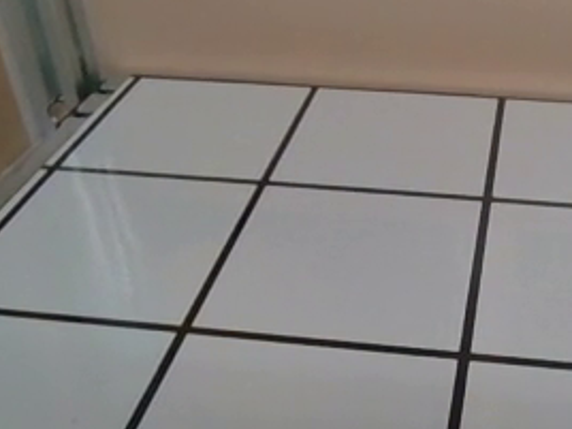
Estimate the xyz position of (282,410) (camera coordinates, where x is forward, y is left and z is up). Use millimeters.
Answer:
(267, 1, -62)

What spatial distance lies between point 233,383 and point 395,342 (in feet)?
0.185

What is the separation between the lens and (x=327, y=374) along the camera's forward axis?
0.914 feet

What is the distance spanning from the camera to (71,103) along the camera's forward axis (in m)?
0.518

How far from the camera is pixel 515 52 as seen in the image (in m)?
0.461

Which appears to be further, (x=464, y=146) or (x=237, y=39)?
(x=237, y=39)

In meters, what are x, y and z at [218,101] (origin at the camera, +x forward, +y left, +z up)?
(0.457, 0.033, 0.058)

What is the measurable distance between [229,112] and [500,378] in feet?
0.753

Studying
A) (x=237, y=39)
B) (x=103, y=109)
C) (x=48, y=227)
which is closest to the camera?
(x=48, y=227)

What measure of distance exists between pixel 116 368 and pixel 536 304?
5.85 inches

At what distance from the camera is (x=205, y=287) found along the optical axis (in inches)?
12.84

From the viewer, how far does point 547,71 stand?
0.462m

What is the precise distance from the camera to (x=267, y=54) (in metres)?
0.507

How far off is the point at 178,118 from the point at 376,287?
17.4 cm

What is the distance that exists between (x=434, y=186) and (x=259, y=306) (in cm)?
10.5

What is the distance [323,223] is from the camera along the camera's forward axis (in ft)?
1.163

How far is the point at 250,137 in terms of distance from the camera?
423 millimetres

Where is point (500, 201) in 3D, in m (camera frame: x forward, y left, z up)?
(0.357, -0.092, 0.006)

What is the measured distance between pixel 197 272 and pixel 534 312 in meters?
0.129

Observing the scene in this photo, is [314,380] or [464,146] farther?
[464,146]

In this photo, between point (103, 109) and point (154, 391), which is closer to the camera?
point (154, 391)

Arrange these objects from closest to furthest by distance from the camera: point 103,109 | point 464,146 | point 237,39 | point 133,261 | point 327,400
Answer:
point 327,400 → point 133,261 → point 464,146 → point 103,109 → point 237,39

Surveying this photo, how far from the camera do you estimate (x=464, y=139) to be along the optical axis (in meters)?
0.404
